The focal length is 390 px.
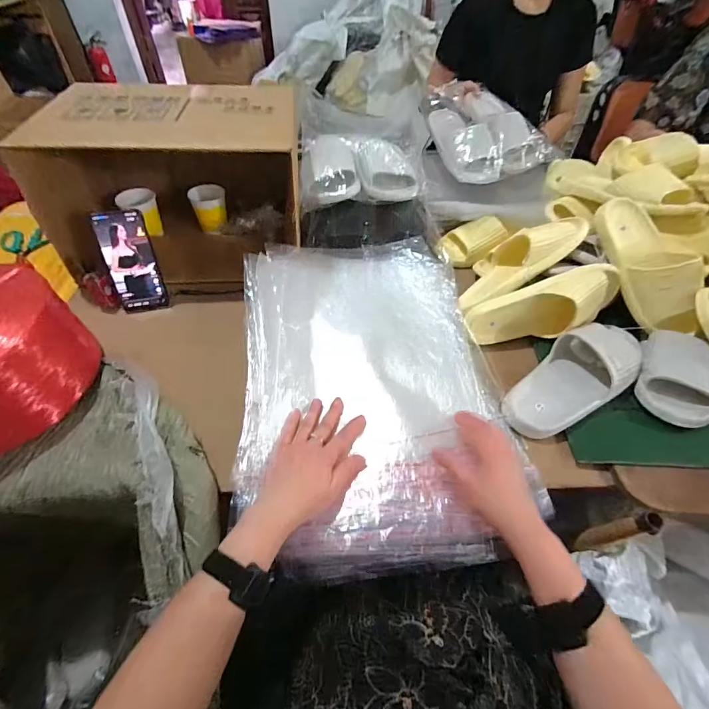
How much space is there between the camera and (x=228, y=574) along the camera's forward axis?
370mm

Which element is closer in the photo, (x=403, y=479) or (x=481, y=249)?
(x=403, y=479)

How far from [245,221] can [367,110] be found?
2.20 metres

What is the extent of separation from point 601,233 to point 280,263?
0.54 meters

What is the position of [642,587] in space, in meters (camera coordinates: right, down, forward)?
(0.395, 0.320, 0.529)

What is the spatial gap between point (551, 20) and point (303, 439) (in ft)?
4.46

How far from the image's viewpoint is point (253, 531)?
1.302ft

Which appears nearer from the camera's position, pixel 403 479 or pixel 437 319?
pixel 403 479

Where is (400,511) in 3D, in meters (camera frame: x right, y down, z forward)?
(0.054, 0.186, 0.456)

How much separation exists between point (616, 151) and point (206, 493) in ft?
3.27

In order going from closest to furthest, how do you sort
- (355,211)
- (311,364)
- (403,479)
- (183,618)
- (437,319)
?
1. (183,618)
2. (403,479)
3. (311,364)
4. (437,319)
5. (355,211)

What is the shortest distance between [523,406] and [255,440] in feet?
1.23

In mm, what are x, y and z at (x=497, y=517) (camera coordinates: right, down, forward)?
(154, 176, 417)

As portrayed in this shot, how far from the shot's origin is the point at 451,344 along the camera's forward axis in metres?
0.60

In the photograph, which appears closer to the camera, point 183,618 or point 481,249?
point 183,618

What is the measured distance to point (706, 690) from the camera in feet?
1.62

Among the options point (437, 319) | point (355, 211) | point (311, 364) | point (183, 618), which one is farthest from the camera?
point (355, 211)

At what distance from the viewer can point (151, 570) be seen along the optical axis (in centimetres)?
41.6

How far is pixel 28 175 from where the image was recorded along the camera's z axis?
56.6cm

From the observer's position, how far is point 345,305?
63.4 cm

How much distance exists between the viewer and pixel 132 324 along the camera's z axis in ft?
2.19

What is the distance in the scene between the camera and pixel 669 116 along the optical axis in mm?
1087

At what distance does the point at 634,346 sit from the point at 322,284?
0.50 meters
